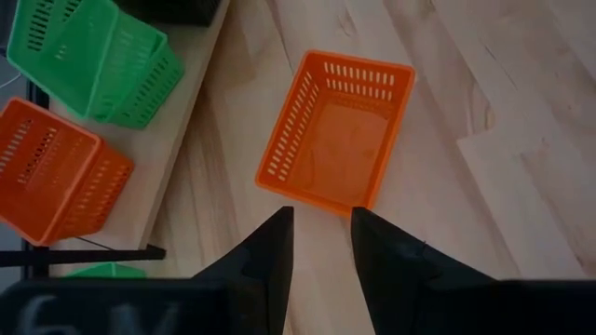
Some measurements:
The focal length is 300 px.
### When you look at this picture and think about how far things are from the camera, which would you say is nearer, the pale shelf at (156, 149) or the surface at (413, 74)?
the surface at (413, 74)

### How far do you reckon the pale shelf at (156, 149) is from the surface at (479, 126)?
about 35.0 cm

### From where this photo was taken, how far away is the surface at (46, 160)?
about 36.1 cm

